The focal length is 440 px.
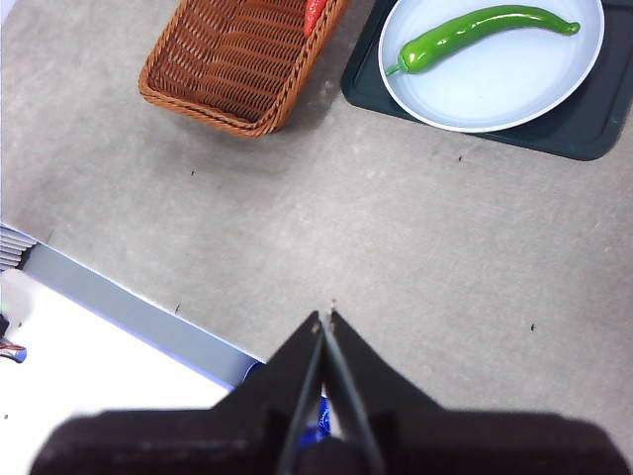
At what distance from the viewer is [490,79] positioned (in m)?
0.43

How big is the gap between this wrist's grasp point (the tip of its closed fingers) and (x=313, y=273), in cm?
31.0

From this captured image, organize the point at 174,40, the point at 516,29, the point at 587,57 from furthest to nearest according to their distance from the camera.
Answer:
1. the point at 174,40
2. the point at 516,29
3. the point at 587,57

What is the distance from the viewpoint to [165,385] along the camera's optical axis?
0.47 metres

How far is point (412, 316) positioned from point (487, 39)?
11.08 inches

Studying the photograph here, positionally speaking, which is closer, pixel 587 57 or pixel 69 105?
pixel 587 57

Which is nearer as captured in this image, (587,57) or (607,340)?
(607,340)

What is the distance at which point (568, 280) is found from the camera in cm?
37.0

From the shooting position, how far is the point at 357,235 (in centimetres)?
44.0

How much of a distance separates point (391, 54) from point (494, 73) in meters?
0.10

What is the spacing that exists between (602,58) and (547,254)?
0.19 m

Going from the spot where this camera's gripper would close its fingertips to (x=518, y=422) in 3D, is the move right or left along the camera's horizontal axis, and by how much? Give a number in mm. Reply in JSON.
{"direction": "right", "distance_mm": 25}

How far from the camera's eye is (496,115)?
42.0cm

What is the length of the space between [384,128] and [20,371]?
50.7cm

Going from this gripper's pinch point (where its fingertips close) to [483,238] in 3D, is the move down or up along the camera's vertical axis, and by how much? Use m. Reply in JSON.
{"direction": "up", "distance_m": 0.023}

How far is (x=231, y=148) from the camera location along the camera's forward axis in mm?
516

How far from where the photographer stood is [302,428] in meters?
0.09

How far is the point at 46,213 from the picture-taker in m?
0.58

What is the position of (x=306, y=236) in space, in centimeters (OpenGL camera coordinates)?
(-1.9, 0.0, -45.7)

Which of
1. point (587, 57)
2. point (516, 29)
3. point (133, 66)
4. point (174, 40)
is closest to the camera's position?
point (587, 57)

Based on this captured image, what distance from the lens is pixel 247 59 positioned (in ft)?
1.73

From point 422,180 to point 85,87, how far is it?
491 millimetres

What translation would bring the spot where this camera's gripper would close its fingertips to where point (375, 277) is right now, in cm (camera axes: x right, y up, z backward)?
(4.8, -1.4, -28.8)

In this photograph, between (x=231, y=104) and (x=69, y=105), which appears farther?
(x=69, y=105)

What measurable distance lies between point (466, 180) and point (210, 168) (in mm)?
285

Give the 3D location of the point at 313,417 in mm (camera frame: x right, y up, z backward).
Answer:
(-3, -43, -106)

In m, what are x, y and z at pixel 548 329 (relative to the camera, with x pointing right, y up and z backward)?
(0.182, -0.076, -0.365)
